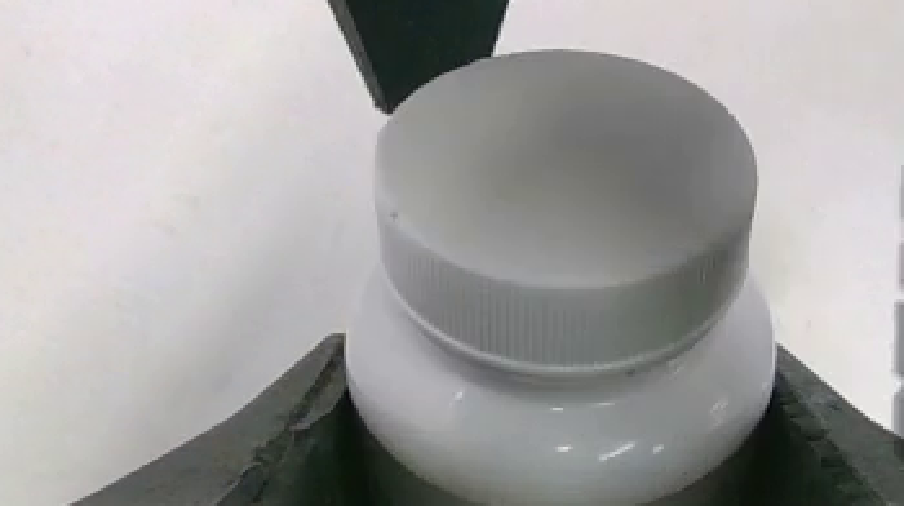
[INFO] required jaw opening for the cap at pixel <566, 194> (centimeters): 3.5
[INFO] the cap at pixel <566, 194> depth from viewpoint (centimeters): 9.5
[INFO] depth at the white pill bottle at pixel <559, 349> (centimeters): 9.3
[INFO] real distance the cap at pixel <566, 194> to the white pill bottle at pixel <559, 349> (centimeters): 1.4
